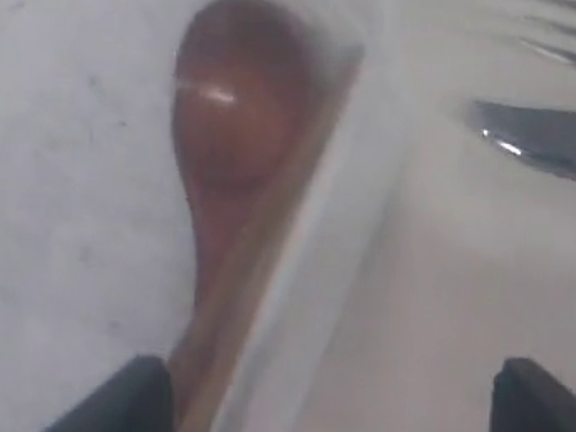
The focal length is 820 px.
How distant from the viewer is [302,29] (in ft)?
0.722

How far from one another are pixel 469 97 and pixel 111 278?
114mm

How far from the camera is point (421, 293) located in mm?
212

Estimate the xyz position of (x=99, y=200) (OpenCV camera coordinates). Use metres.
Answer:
(-0.054, -0.005, 0.243)

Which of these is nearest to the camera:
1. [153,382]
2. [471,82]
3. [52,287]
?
[153,382]

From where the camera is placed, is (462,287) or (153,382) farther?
(462,287)

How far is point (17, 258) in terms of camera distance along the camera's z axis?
253 millimetres

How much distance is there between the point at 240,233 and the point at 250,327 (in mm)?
25

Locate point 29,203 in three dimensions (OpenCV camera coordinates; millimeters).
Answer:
(-77, -4, 252)

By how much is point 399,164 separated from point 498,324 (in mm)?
48

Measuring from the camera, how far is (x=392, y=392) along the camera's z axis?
0.214 m

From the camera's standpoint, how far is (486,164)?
0.676ft

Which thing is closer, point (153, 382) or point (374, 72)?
point (153, 382)

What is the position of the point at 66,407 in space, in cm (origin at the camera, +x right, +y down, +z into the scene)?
(-6.4, 5.6, 24.6)

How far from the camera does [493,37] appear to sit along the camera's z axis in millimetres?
204

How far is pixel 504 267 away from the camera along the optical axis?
20.5cm

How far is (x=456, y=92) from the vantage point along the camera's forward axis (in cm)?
20.9

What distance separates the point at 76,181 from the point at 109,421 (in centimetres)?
16.0

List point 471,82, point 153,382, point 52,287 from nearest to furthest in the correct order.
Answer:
point 153,382 → point 471,82 → point 52,287

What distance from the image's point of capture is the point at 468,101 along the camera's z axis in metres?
0.208

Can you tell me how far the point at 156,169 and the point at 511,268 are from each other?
10.2cm

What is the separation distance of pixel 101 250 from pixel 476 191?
0.109 metres
